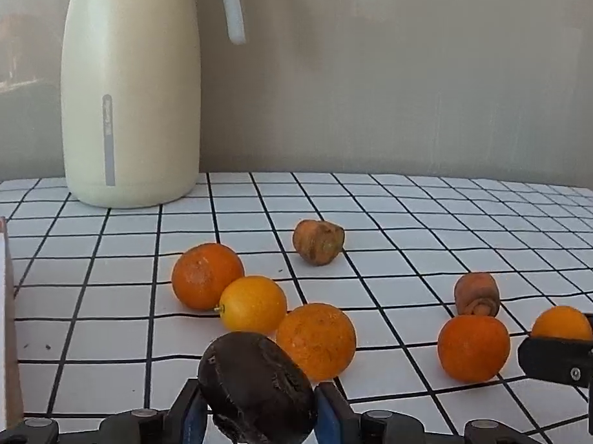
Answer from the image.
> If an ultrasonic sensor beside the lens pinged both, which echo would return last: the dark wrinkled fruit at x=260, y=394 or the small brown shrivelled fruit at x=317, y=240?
the small brown shrivelled fruit
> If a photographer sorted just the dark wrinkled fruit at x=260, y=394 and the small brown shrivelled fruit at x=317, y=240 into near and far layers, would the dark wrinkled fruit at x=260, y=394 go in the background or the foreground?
the foreground
